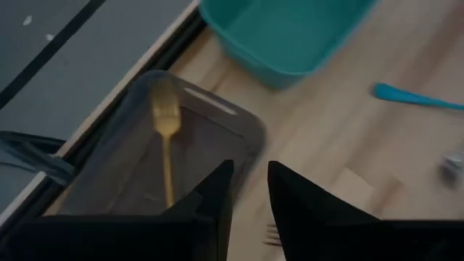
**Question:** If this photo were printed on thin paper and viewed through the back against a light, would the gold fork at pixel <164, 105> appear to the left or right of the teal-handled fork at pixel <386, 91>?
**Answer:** Right.

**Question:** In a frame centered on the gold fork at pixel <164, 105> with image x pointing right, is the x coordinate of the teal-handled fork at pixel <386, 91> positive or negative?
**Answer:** Positive.

